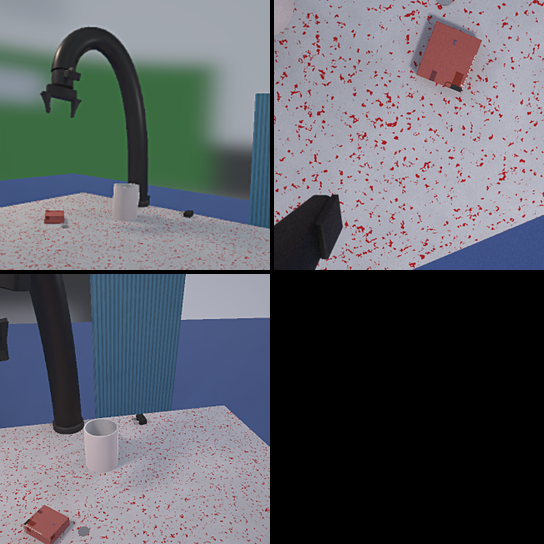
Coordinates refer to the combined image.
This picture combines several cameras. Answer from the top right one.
Input: distance gripper fingertips→the box? In cm, please.
Output: around 29 centimeters
